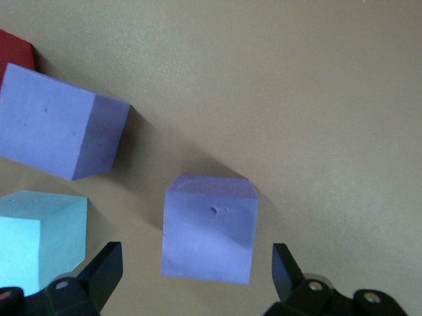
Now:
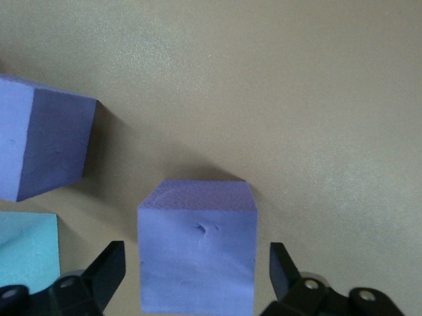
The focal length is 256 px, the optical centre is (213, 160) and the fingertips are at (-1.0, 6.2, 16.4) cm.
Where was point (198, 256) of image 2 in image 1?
[210, 231]
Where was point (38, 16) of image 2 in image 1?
[89, 35]
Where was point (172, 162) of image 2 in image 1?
[188, 160]
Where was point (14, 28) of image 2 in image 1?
[69, 43]
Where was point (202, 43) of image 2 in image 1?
[220, 64]
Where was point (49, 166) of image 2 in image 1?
[94, 156]
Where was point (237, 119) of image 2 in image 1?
[244, 128]
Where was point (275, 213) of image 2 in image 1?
[271, 207]
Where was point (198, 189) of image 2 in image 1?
[210, 182]
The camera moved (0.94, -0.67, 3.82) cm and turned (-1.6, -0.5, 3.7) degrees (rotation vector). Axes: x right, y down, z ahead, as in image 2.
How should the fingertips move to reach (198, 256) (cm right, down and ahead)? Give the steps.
Match in image 1: (210, 231)
Lens distortion: small
With the camera's turn undone = (210, 231) rotated by (1.6, 0.5, -3.7) degrees = (217, 223)
Disparity in y = 223 - 256 = -33 px
Pixels from centre = 223 - 160 = 63 px
Depth = (focal length * move down - pixels from centre * move ahead) / disparity = (256 * (-0.67) - 63 * 3.82) / (-33) = (-171.52 - 240.66) / (-33) = -412.18 / (-33) = 12.5 cm
Right of the camera = (x - centre x) * depth / focal length = (198 - 213) * 12.5 / 256 = -0.7 cm
Down from the camera = (y - centre y) * depth / focal length = (256 - 160) * 12.5 / 256 = 4.7 cm
Offset = (right, down, depth) - fingertips = (-0.7, 4.7, 12.5) - (-1.0, 6.2, 16.4) = (0.3, -1.5, -3.9) cm
Is that point where the fingertips would close? no
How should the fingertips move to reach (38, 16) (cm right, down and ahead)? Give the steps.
Match in image 1: (89, 35)
Lens distortion: small
With the camera's turn undone = (89, 35) rotated by (1.6, 0.5, -3.7) degrees = (82, 35)
Disparity in x = 82 - 38 = 44 px
Pixels from centre = 82 - 213 = -131 px
Depth = (focal length * move right - pixels from centre * move ahead) / disparity = (256 * 0.94 - (-131) * 3.82) / 44 = (240.64 - (-500.42)) / 44 = 741.06 / 44 = 16.8 cm
Right of the camera ~ -11.6 cm
Down from the camera ~ -9.6 cm
Offset = (right, down, depth) - fingertips = (-11.6, -9.6, 16.8) - (-1.0, 6.2, 16.4) = (-10.6, -15.8, 0.4) cm
Is that point where the fingertips would close? no
